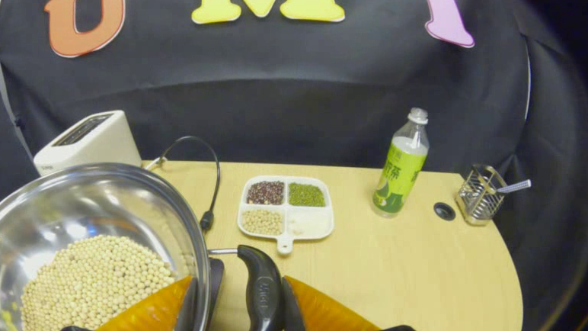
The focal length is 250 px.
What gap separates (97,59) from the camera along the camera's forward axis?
0.446 m

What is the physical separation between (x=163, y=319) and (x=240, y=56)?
23.46 inches

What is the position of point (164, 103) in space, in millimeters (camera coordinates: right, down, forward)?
(-331, -196, 563)

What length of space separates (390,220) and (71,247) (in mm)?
482

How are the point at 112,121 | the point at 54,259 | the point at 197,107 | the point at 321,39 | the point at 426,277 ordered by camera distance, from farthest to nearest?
the point at 197,107
the point at 321,39
the point at 112,121
the point at 426,277
the point at 54,259

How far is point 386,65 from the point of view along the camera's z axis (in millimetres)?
551

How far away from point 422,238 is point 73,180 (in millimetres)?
517

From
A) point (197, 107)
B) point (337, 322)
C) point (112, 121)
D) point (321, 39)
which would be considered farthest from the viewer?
point (197, 107)

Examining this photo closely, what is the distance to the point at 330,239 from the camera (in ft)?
1.238

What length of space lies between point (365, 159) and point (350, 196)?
25.9 centimetres

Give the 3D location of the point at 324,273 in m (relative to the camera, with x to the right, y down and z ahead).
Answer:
(0.052, 0.172, 0.321)

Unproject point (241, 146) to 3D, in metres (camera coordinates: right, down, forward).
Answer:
(-0.140, -0.059, 0.655)

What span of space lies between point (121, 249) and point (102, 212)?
0.048 m

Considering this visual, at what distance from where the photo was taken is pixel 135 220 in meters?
0.184

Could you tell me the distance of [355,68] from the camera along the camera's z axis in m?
0.558

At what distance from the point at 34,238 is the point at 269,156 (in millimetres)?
588

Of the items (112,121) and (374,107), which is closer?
(112,121)

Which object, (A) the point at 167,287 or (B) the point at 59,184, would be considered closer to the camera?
(A) the point at 167,287

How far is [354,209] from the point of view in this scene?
1.456 feet

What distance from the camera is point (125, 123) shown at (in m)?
0.418

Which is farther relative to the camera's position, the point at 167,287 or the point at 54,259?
the point at 54,259

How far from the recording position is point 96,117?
40.0cm

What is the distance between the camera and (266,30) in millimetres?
506
